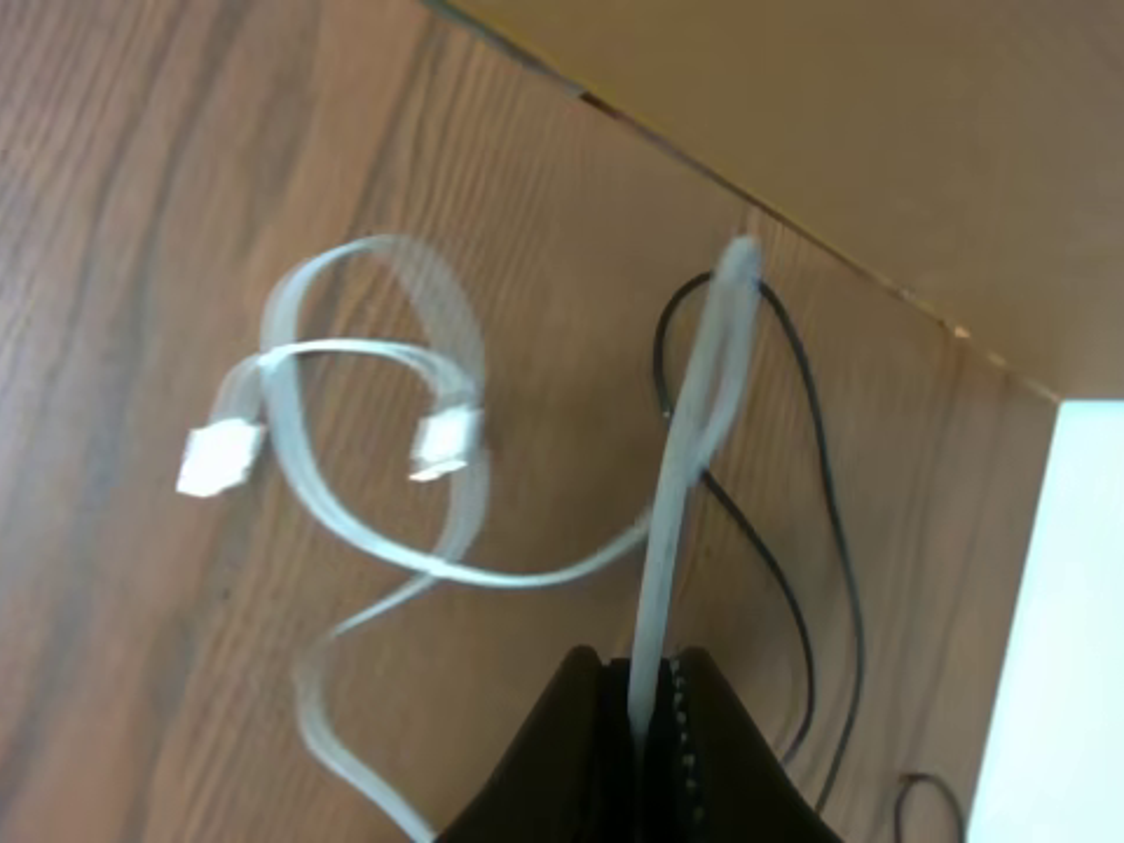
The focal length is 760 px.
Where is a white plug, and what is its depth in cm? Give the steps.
Position in the image: (221, 455)
Edge pixels: (210, 496), (231, 417)
Apparent span = √((231 − 210)² + (496 − 417)²) = 82 px
True span ≈ 3.2 cm
Depth = focal length × true span / apparent span = 760 × 3.2 / 82 = 29.7 cm
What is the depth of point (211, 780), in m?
0.30
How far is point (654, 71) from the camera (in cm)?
35.7
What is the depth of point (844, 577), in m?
0.49
